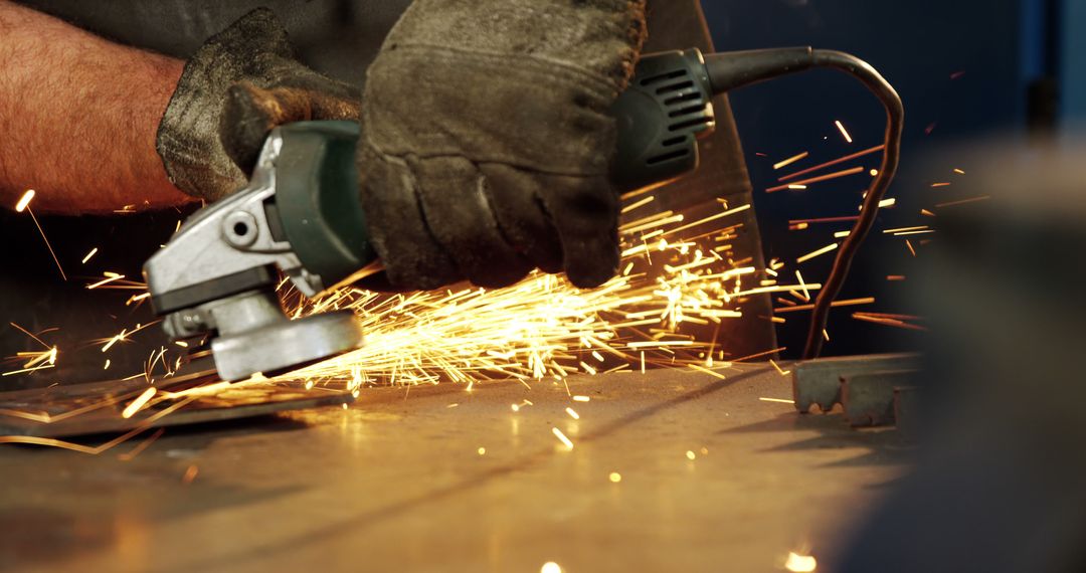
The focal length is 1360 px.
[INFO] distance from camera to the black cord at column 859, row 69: 659 mm
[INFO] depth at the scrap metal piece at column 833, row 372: 608 mm
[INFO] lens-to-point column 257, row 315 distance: 588 mm
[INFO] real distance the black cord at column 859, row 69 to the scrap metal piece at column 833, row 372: 154 mm
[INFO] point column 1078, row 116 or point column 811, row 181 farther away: point column 811, row 181
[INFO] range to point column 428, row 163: 555 mm
